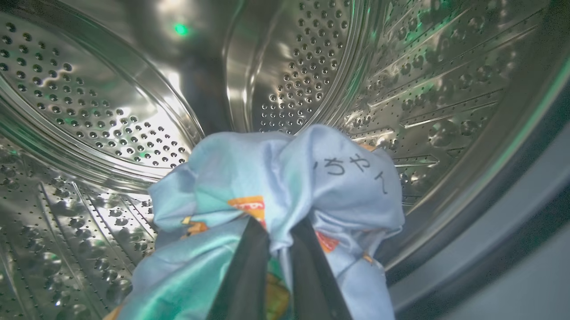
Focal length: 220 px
How far is it from the surface at x=364, y=128 over to the surface at x=344, y=121? I need it in centimeters. Roughly is fine.
It comes to 4cm.
If I'm looking through this camera, how far away is the surface at x=364, y=128? I need it in centimeters. Roughly is fine.
About 30cm.
Find the depth of the surface at x=344, y=121. I need it in centimeters. Roughly is fine.
33cm from the camera.
